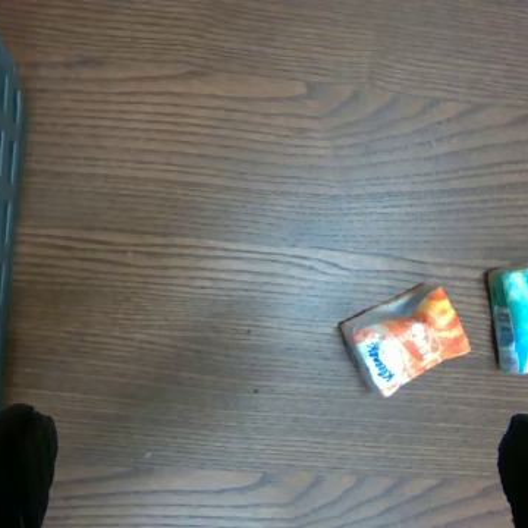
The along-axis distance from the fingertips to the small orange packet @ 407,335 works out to 19.3 cm.
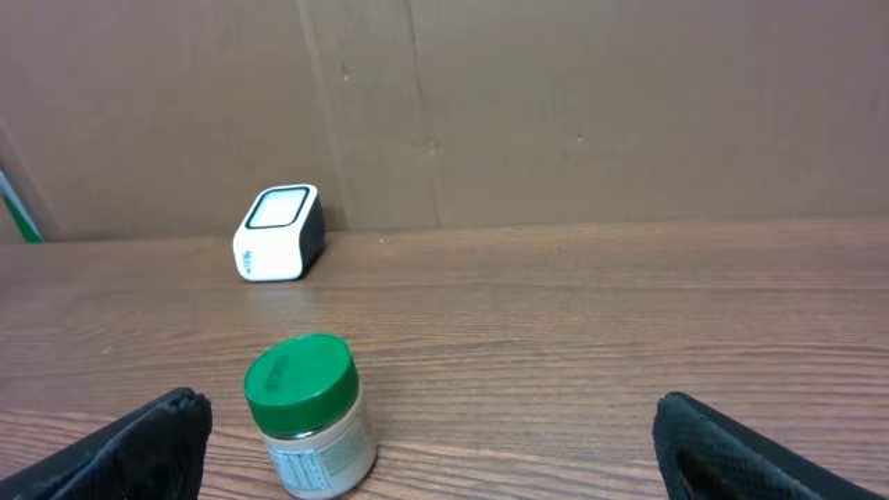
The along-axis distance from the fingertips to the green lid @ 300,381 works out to 13.5 cm.
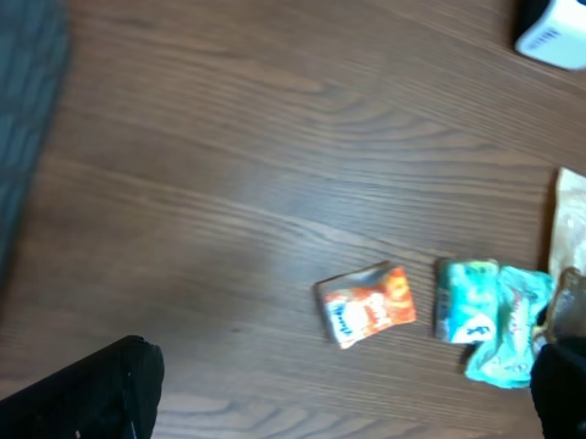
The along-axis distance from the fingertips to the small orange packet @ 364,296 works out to 19.4 cm.
